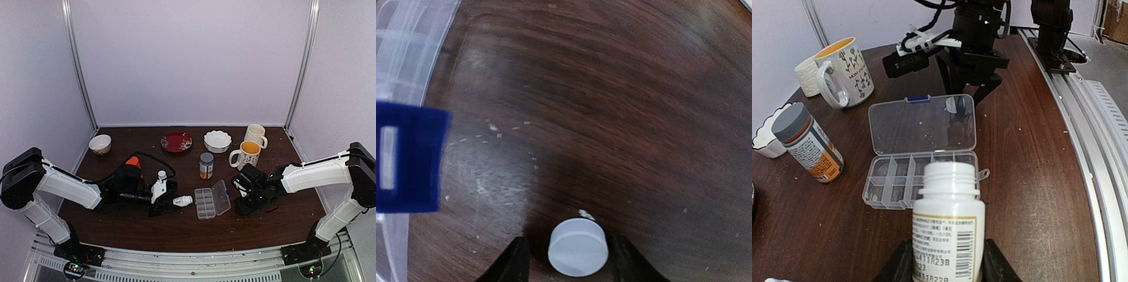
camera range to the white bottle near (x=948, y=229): 7.2 cm.
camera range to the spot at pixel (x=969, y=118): 22.5 cm.
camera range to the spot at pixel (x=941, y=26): 57.8 cm.
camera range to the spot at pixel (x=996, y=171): 22.2 cm.
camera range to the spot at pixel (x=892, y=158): 24.0 cm.
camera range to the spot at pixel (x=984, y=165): 22.9 cm.
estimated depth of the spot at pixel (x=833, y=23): 58.1 cm.
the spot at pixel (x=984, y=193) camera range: 20.6 cm.
